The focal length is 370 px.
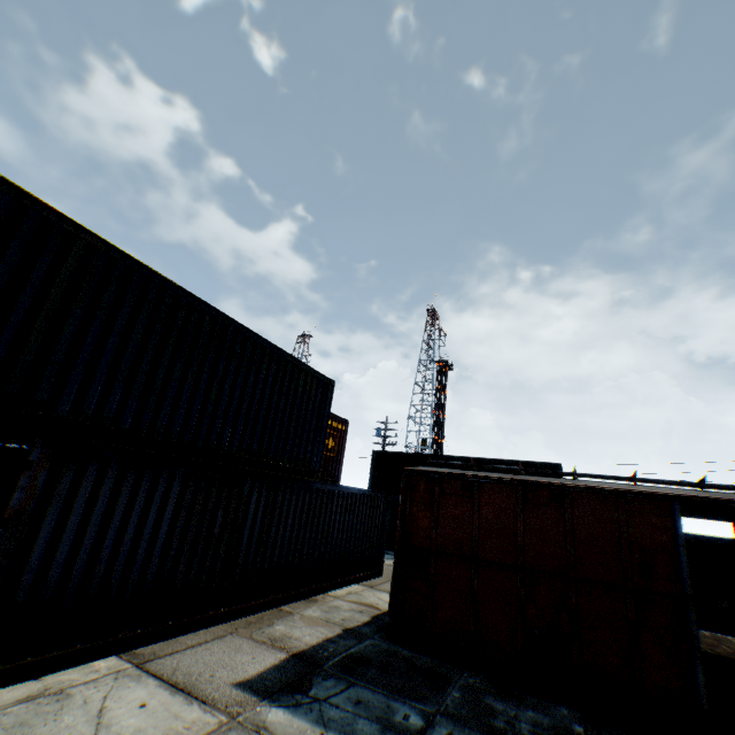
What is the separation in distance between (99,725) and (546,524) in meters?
7.25

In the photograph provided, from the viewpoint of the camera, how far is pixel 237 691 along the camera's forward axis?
16.8 ft

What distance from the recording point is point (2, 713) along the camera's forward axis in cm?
408

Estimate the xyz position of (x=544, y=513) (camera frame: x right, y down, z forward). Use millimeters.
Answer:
(3506, 2893, 7262)

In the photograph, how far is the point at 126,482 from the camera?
5949 millimetres

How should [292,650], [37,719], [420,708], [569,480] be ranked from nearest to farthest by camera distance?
[37,719] → [420,708] → [292,650] → [569,480]

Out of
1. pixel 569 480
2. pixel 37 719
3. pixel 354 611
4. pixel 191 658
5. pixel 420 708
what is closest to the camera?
pixel 37 719

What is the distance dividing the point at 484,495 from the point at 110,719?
6669 millimetres

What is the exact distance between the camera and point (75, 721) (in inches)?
162

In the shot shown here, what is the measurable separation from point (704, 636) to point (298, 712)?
438 inches

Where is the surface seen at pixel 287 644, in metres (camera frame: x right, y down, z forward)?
(-1.48, 5.16, 6.84)

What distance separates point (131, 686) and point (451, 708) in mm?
4504

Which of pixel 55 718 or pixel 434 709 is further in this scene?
pixel 434 709

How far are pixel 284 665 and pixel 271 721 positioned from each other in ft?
5.11

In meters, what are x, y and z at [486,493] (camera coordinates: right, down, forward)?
(2.54, 2.69, 7.85)

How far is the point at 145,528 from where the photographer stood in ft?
20.3

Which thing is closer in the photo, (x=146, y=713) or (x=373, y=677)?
(x=146, y=713)

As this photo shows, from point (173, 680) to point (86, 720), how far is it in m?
1.20

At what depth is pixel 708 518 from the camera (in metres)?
11.1

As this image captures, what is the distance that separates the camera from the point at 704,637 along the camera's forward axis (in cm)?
948

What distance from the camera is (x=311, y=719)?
4.72m

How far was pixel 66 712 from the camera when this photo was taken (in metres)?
4.23

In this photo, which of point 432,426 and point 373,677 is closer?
point 373,677
